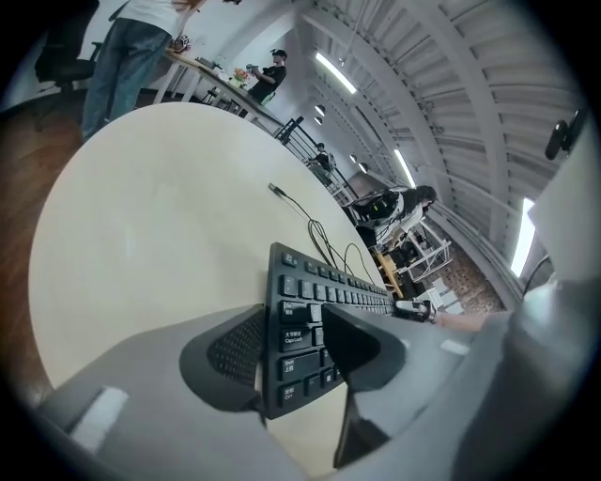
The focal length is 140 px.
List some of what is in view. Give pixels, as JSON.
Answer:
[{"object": "keyboard", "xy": [311, 291]}]

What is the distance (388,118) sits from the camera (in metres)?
2.48

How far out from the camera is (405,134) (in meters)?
2.38
